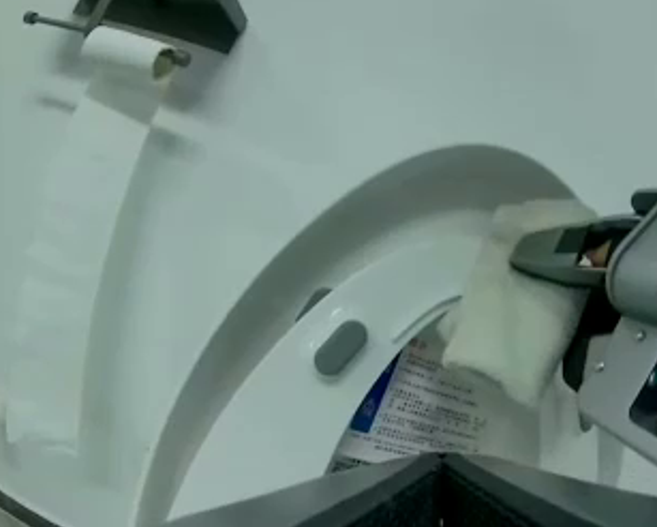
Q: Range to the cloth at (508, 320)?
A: Depth: 17.8 centimeters.
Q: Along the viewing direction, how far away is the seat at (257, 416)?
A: 17.9 centimeters, roughly.
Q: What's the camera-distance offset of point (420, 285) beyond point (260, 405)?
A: 3.1 centimeters.
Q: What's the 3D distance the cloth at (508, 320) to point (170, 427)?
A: Roughly 20.8 centimeters.
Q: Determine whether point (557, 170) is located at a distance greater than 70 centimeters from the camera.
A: No.
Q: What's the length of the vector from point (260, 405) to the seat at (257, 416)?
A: ~0.6 centimeters
